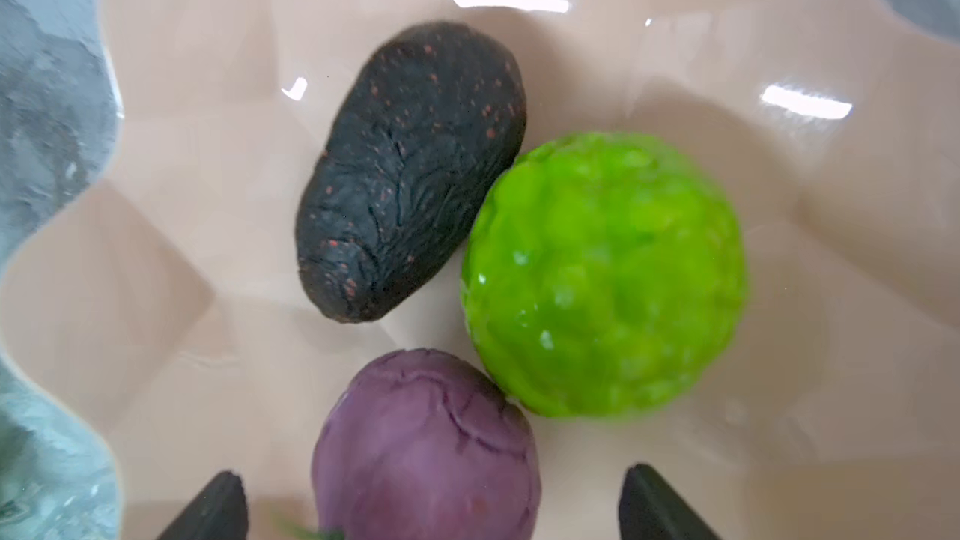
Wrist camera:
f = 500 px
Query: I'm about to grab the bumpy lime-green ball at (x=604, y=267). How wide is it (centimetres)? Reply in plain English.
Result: The bumpy lime-green ball at (x=604, y=267) has a width of 6.1 cm.
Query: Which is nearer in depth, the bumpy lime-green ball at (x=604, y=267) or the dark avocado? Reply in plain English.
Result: Of the bumpy lime-green ball at (x=604, y=267) and the dark avocado, the one in front from the camera's view is the bumpy lime-green ball.
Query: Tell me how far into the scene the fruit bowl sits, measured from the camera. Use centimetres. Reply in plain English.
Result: The distance from the camera to the fruit bowl is 11.4 cm.
